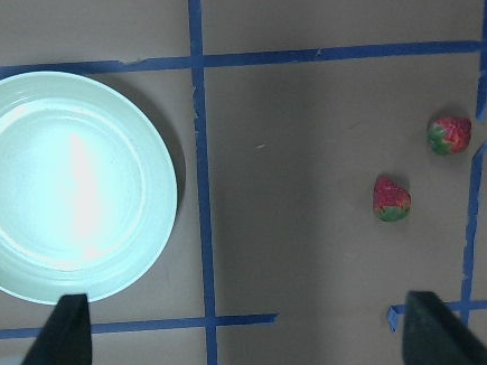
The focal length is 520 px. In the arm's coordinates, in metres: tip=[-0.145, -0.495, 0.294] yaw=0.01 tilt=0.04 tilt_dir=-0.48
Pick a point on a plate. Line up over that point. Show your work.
Plate: pixel (56, 181)
Going straight down, the gripper lands at: (216, 147)
Offset right in the image ≈ -0.136 m
Offset up in the image ≈ -0.025 m
Image right, in the arm's axes = (cos(yaw), sin(yaw)) = (cos(0.01), sin(0.01)) = (1.000, 0.010)
Image up, in the arm's axes = (-sin(yaw), cos(yaw)) = (-0.010, 1.000)
Move = offset right * image right + offset up * image up = -0.136 * (1.000, 0.010) + (-0.025) * (-0.010, 1.000) = (-0.136, -0.026) m
Goal = tip + move = (-0.145, -0.495) + (-0.136, -0.026) = (-0.281, -0.521) m
Distance to move = sqrt((-0.136)^2 + (-0.026)^2) = 0.138 m
Lined up before moving (within 0.02 m)? 0.138 >= 0.02, so no
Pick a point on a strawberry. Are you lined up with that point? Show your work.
Strawberry: pixel (392, 198)
Going straight down, the gripper lands at: (216, 147)
Offset right in the image ≈ 0.146 m
Offset up in the image ≈ -0.042 m
Image right, in the arm's axes = (cos(yaw), sin(yaw)) = (cos(0.01), sin(0.01)) = (1.000, 0.010)
Image up, in the arm's axes = (-sin(yaw), cos(yaw)) = (-0.010, 1.000)
Move = offset right * image right + offset up * image up = 0.146 * (1.000, 0.010) + (-0.042) * (-0.010, 1.000) = (0.146, -0.041) m
Goal = tip + move = (-0.145, -0.495) + (0.146, -0.041) = (0.001, -0.536) m
Distance to move = sqrt(0.146^2 + (-0.041)^2) = 0.152 m
Lined up (within 0.02 m)? 0.152 >= 0.02, so no
